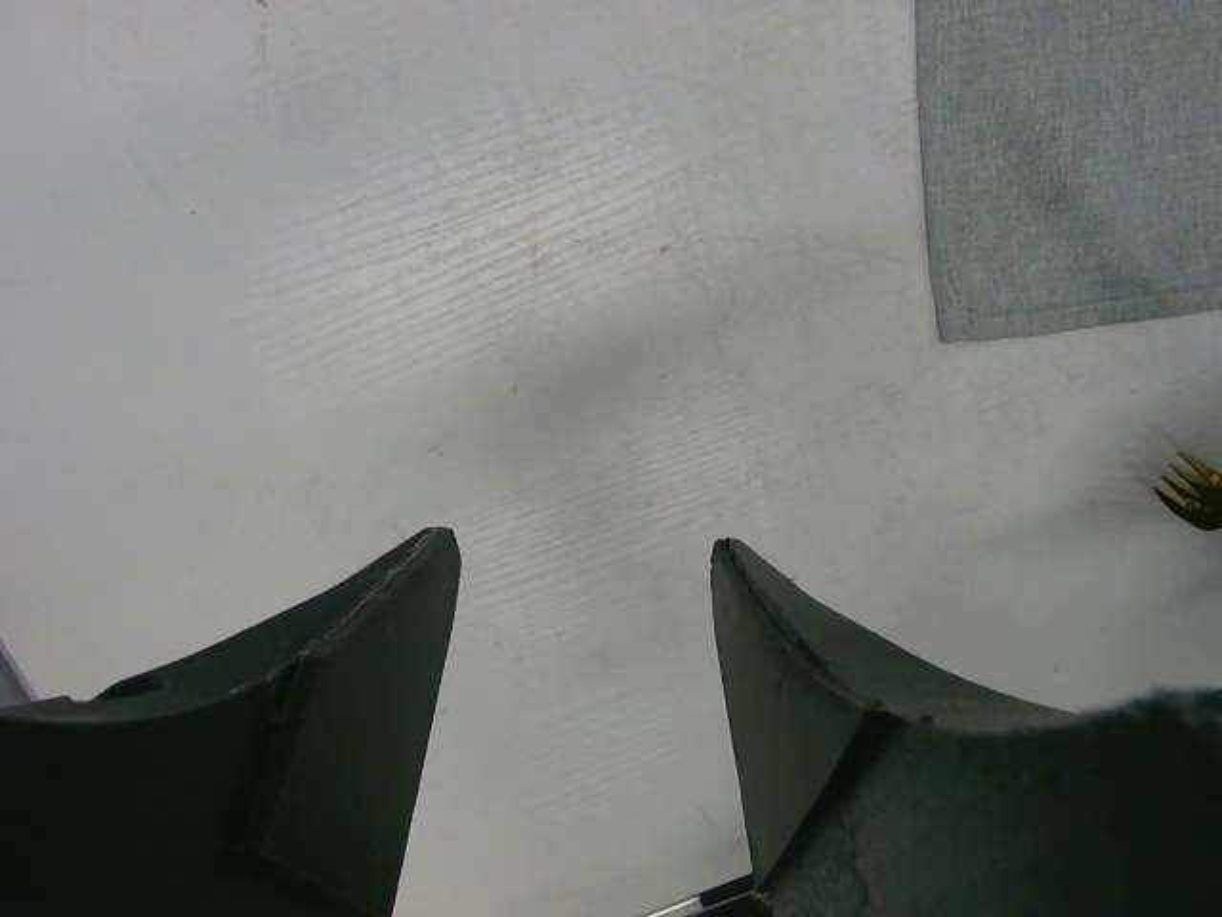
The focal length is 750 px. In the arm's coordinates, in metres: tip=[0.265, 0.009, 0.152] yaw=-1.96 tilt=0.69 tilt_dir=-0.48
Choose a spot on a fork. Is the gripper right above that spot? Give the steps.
Fork: pixel (1198, 488)
Where the gripper would land: (572, 440)
Gap right in the image: about 0.258 m
Gap up in the image: about -0.022 m
Image right, in the arm's axes = (cos(yaw), sin(yaw)) = (cos(-1.96), sin(-1.96)) = (-0.379, -0.925)
Image up, in the arm's axes = (-sin(yaw), cos(yaw)) = (0.925, -0.379)
Move = gap right * image right + gap up * image up = 0.258 * (-0.379, -0.925) + (-0.022) * (0.925, -0.379) = (-0.118, -0.230) m
Target = tip + move = (0.265, 0.009) + (-0.118, -0.230) = (0.147, -0.221) m
Distance to move = sqrt((-0.118)^2 + (-0.230)^2) = 0.259 m
Lined up (within 0.02 m)? 0.259 >= 0.02, so no
